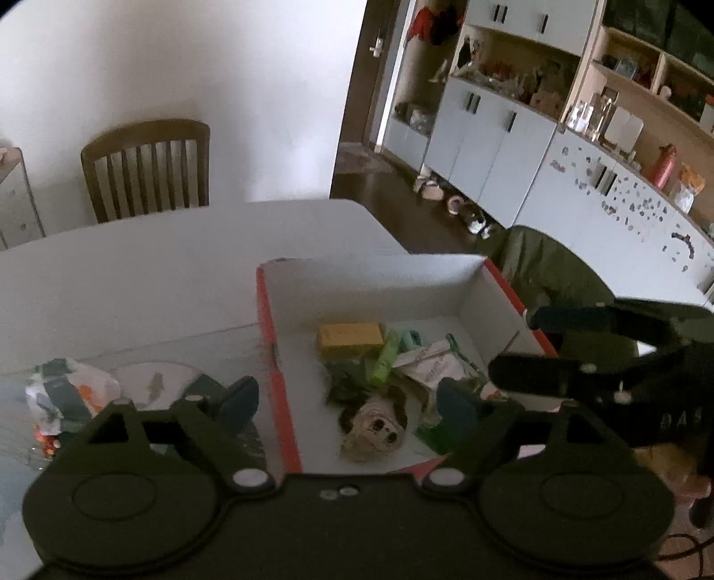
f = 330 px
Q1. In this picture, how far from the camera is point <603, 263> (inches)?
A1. roughly 53.4 inches

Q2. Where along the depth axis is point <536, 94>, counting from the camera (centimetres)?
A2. roughly 157.8 centimetres

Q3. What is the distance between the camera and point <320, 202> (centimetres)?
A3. roughly 60.9 centimetres

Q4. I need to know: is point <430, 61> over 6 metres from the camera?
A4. no

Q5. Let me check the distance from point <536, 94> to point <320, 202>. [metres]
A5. roughly 1.959 metres

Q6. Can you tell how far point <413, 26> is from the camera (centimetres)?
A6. roughly 201.7 centimetres

